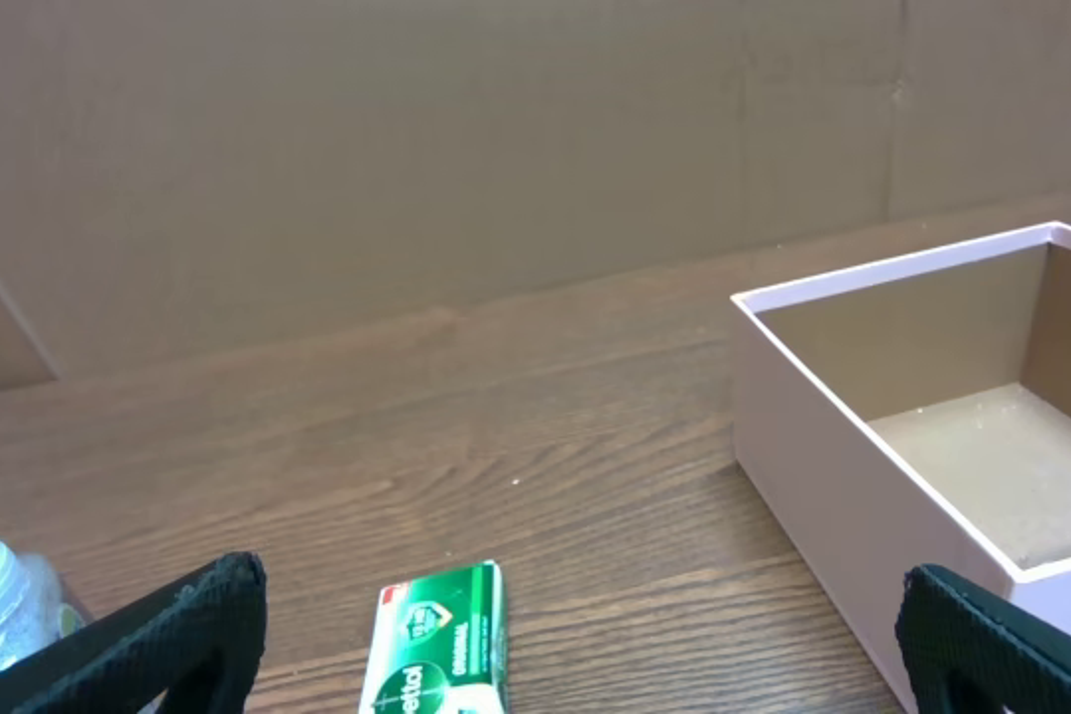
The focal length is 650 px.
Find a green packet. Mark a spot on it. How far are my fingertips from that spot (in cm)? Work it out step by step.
Where the fingertips would meet: pixel (584, 587), depth ≈ 9.5 cm
Green packet: pixel (439, 641), depth ≈ 25.6 cm
Ahead = object depth - fingertip depth = 25.6 - 9.5 = 16.1 cm
Right of the fingertips ≈ -5.9 cm
Down from the fingertips ≈ 7.9 cm
Distance = sqrt(ahead^2 + right^2 + down^2) = sqrt(16.1^2 + (-5.9)^2 + 7.9^2) = 18.9 cm
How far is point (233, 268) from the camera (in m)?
0.562
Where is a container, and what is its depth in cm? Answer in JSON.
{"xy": [976, 377], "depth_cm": 36.6}
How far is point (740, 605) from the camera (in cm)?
28.3
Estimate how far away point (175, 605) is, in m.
0.075
